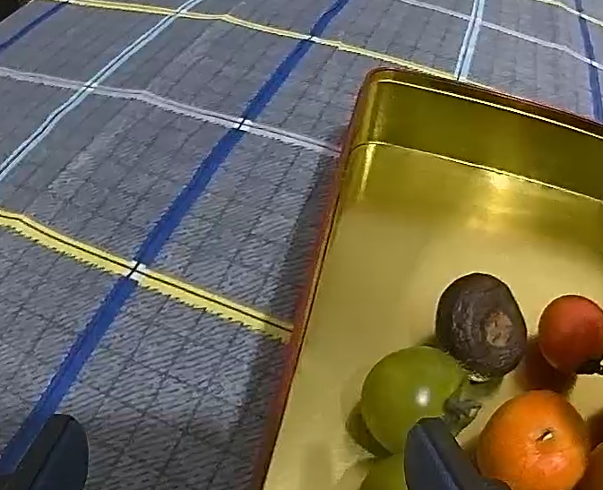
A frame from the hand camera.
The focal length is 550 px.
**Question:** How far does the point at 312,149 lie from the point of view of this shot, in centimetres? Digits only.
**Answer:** 28.1

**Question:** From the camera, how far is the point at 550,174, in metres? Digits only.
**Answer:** 0.270

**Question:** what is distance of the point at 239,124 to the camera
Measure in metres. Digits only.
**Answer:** 0.291

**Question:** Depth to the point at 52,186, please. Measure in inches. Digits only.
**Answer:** 9.9

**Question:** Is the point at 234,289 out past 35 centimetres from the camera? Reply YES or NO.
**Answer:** NO

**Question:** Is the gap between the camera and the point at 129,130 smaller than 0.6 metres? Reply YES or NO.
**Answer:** YES

